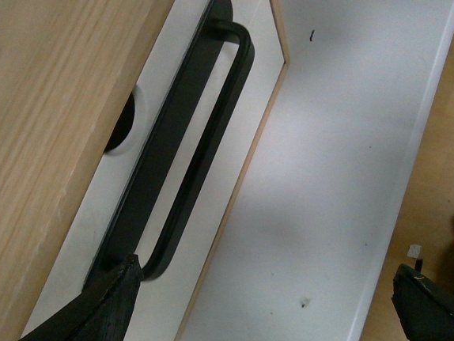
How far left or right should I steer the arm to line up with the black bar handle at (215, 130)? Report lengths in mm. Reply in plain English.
With respect to the gripper tips, the lateral displacement of the black bar handle at (215, 130) is 19 millimeters to the left.
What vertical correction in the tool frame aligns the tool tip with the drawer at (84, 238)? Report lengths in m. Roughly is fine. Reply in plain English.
The gripper's vertical error to the drawer at (84, 238), expressed in its own frame, is 0.03 meters down.
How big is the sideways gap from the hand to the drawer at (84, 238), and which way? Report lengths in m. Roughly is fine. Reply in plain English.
The left-right offset of the drawer at (84, 238) with respect to the end effector is 0.08 meters to the left.
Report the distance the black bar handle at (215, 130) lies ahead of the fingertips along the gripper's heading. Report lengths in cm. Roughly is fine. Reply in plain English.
Depth-wise, along the approach, the black bar handle at (215, 130) lies in front of the fingers by 10 centimeters.
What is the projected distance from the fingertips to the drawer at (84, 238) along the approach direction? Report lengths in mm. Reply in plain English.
The along-axis distance from the fingertips to the drawer at (84, 238) works out to 50 millimeters.
